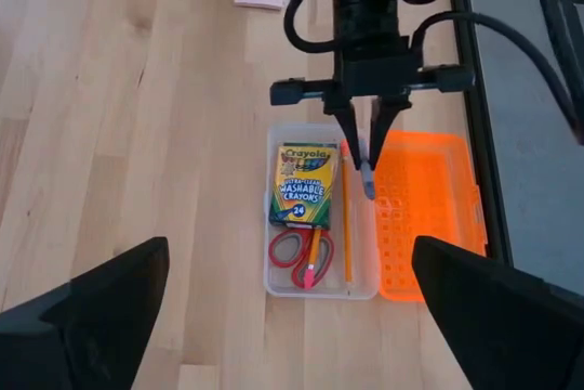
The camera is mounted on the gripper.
Operator: In the picture, is the orange lid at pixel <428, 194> further left or further right than the yellow-green crayon box at pixel <308, 160>?
Robot: Right
Operator: Is advancing the gripper 200 mm enough to take its fingertips past the orange lid?
Robot: Nope
